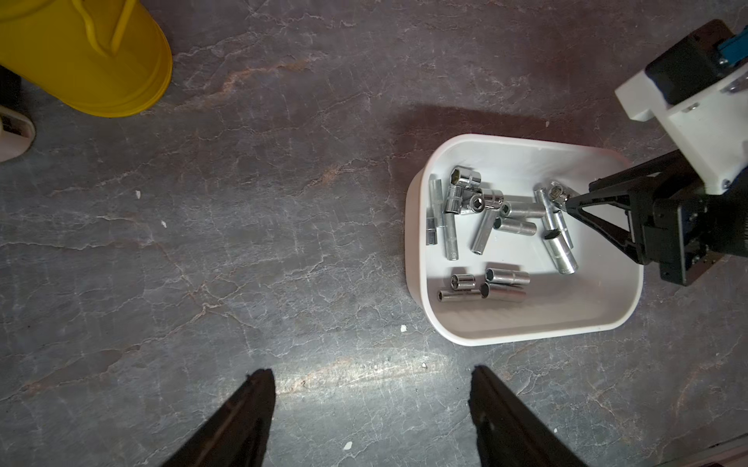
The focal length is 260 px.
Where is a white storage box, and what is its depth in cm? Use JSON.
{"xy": [588, 300], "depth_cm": 29.7}
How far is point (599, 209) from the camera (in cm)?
26.2
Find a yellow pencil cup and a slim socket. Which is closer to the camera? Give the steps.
Yellow pencil cup: pixel (92, 51), depth ≈ 15.2 cm
Slim socket: pixel (557, 247), depth ≈ 30.3 cm
Depths: 15.2 < 30.3
Answer: yellow pencil cup
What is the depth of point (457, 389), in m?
0.287
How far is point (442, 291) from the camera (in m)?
0.275
